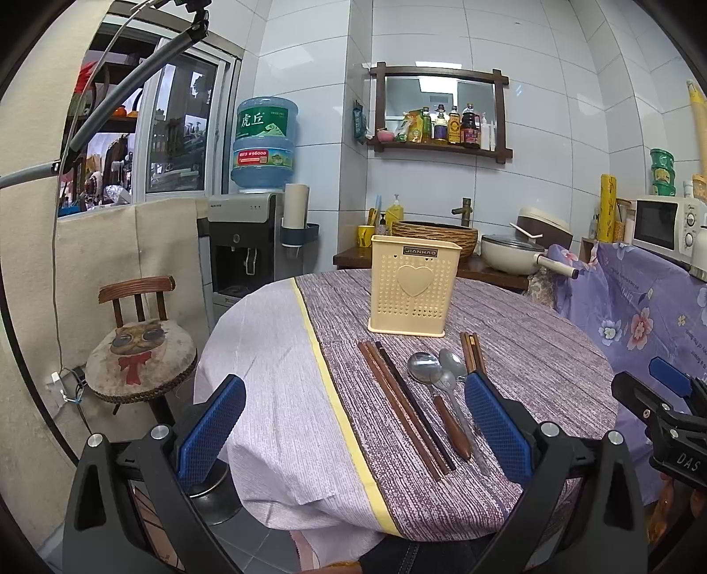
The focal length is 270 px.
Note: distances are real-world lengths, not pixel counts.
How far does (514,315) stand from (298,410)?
1.699 feet

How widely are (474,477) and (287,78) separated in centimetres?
148.6

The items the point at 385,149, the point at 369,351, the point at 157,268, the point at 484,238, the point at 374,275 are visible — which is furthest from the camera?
the point at 385,149

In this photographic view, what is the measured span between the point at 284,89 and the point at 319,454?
1.389 meters

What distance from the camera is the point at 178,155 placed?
833mm

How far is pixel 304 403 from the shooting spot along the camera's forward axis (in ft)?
0.909

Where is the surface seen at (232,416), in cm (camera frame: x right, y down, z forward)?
(-4.8, 4.7, 9.1)

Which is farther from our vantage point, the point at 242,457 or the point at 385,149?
the point at 385,149

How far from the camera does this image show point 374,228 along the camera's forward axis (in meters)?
1.334

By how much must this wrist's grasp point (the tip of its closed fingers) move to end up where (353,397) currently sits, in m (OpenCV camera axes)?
(-0.001, 0.079, 0.163)

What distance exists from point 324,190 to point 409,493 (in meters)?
1.112

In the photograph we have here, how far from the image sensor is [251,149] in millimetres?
862

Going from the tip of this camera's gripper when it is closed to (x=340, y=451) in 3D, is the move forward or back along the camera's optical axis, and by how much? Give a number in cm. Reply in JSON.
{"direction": "forward", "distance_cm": 8.6}

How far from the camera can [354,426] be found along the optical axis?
249 millimetres

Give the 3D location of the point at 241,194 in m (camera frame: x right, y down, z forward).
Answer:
(-0.419, -0.378, 0.896)

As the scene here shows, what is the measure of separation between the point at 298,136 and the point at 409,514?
50.26 inches

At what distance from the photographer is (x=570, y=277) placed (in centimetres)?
70.2

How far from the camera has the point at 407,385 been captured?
0.319 metres

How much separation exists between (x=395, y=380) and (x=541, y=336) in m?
0.347

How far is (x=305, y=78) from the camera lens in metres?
0.933

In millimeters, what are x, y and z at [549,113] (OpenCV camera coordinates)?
(1092, -1023, 946)

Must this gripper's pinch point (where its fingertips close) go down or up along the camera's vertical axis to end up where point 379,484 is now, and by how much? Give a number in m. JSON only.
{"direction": "down", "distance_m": 0.118}

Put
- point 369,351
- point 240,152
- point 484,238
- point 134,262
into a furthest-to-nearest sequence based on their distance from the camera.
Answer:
point 484,238 > point 240,152 > point 134,262 > point 369,351

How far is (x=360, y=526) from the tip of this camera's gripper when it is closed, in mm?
151

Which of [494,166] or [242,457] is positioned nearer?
[242,457]

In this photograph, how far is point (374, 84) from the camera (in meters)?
1.186
